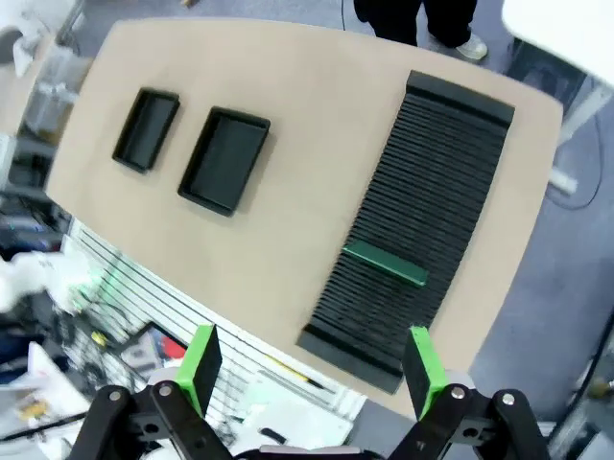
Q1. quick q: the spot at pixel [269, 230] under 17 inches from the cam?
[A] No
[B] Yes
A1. [A] No

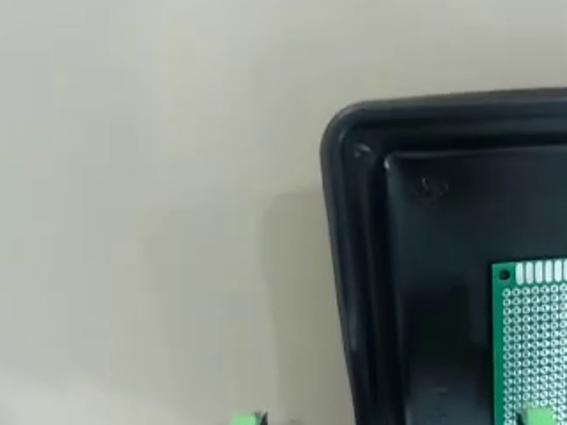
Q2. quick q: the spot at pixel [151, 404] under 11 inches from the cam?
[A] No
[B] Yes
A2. [B] Yes

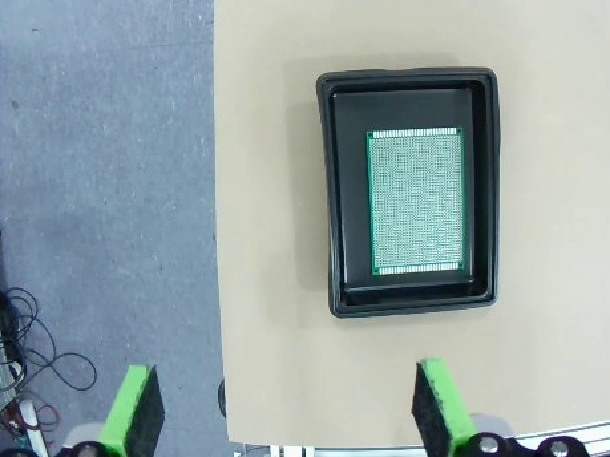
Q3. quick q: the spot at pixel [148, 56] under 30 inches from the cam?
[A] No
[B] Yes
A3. [A] No

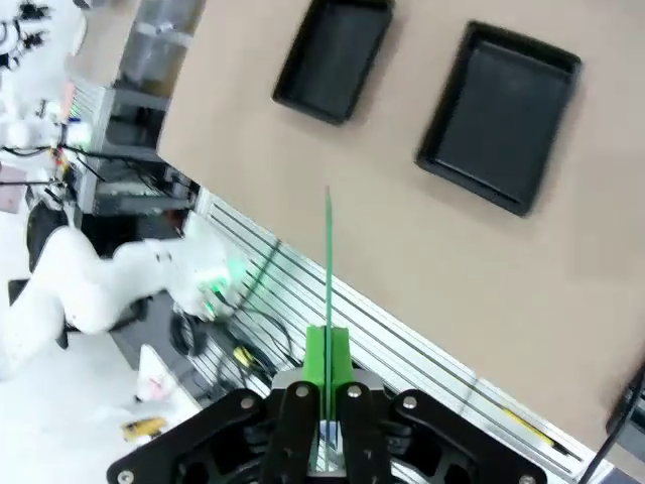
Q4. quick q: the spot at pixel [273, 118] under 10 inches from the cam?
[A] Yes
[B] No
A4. [B] No

